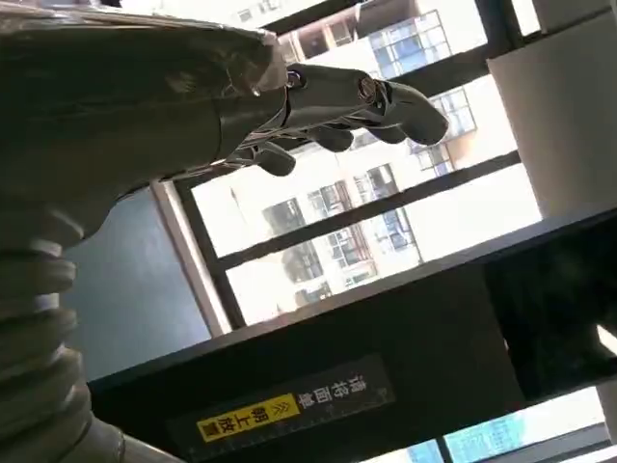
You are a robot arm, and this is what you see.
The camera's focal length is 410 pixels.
Q: Camera distance of the spot at pixel <513, 272>? Round it. Don't use digits.
A: Thirty-three centimetres
Q: I want to know how far the spot at pixel <374, 298> is from the camera. Round it. Don't use digits.
A: Thirty-five centimetres
Q: Let me know the depth of the spot at pixel <262, 415>. Round it. Don't use digits.
A: Thirty-eight centimetres
Q: How far away from the viewer does the spot at pixel <390, 345> sit? Round it. Don't use digits.
A: Thirty-five centimetres
Q: Depth of the spot at pixel <598, 279> from the viewer? Round it. Don't use digits.
A: Thirty-three centimetres
Q: Measure the spot at pixel <374, 298> to the spot at pixel <513, 272>, straight line. Round it. Don't use digits.
A: Twelve centimetres
Q: How far back from the lens is the spot at pixel <326, 328>? Round it. Don't use digits.
A: Thirty-six centimetres
